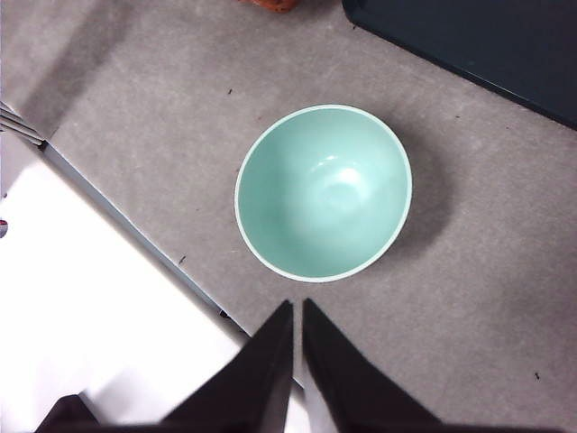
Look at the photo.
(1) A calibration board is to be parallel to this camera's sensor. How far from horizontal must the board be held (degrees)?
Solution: approximately 24 deg
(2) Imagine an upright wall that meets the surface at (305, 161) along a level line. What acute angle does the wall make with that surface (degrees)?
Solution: approximately 35 deg
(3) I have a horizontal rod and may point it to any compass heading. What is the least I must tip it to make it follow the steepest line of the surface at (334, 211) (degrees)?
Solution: approximately 3 deg
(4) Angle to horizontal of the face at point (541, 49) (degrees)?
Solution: approximately 2 deg
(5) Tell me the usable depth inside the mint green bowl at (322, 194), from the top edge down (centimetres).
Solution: approximately 4.7 cm
